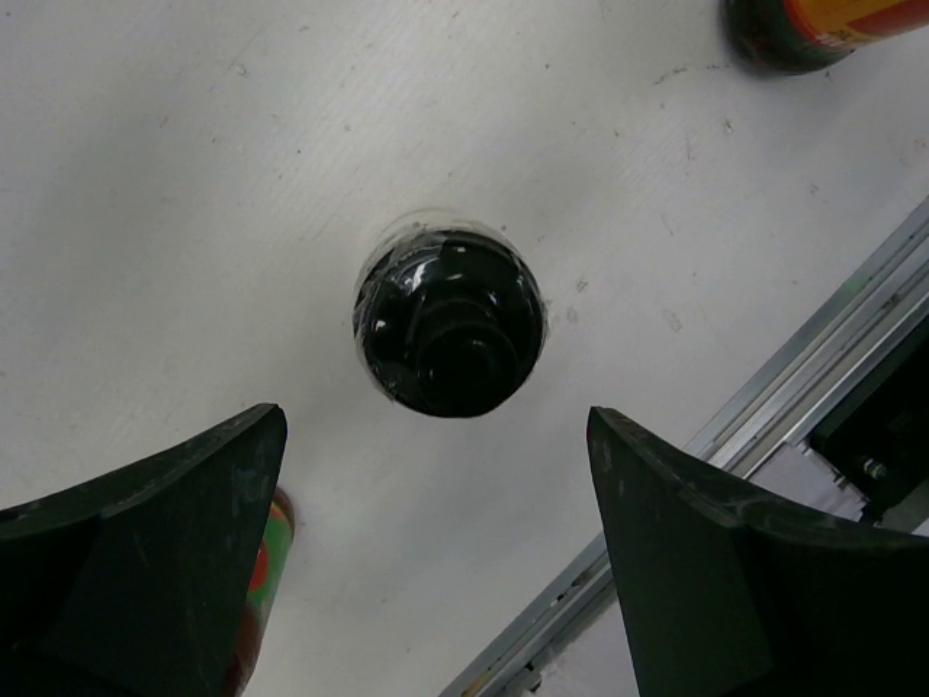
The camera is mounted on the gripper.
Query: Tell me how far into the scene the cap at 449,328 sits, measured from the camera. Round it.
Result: 13 cm
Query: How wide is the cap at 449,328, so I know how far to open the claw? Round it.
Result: 5 cm
